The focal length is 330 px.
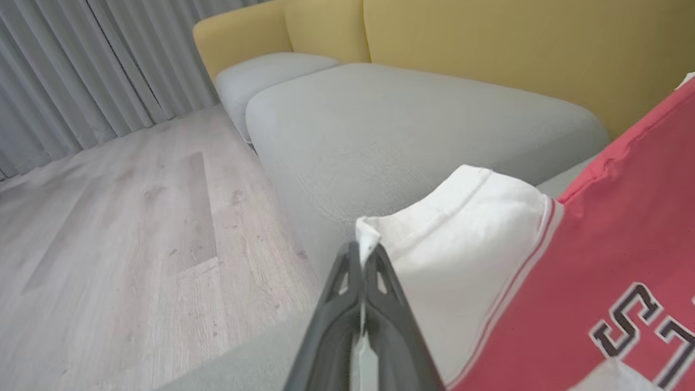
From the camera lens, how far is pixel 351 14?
1.460m

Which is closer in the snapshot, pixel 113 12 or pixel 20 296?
pixel 20 296

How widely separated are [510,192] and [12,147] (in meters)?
3.804

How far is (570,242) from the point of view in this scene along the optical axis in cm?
18.2

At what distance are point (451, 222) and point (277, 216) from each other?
1067 millimetres

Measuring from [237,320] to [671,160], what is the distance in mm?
840

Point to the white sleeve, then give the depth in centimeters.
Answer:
[467, 238], 14.5 centimeters

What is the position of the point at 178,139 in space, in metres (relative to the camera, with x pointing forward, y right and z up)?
(2.409, -1.215, 0.399)

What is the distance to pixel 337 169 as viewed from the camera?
56.5cm

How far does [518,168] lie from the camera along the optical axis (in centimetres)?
50.5

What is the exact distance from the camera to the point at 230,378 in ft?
0.850

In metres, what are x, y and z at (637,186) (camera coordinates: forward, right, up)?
(0.200, 0.188, 0.006)

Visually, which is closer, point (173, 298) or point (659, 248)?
point (659, 248)

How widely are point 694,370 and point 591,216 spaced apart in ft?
0.330

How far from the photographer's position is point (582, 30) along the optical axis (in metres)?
0.620

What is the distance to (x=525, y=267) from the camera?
0.538 feet

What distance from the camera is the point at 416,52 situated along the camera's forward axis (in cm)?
114.7

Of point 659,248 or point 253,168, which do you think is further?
point 253,168

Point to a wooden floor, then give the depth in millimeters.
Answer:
[102, 238], 1348 millimeters
